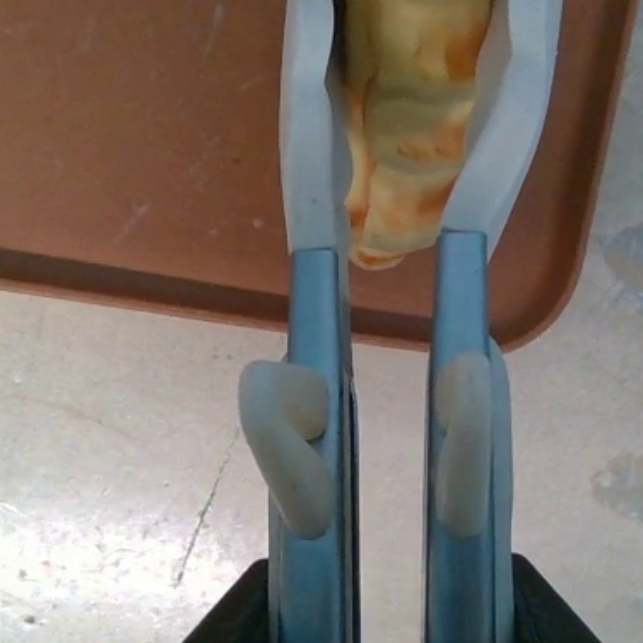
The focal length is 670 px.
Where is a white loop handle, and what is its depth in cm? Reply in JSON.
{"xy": [281, 395], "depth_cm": 7.6}
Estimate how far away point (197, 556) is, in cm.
20.5
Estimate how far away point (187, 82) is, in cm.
18.0
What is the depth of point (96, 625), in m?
0.200
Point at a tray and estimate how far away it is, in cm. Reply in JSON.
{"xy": [57, 125], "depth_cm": 17.3}
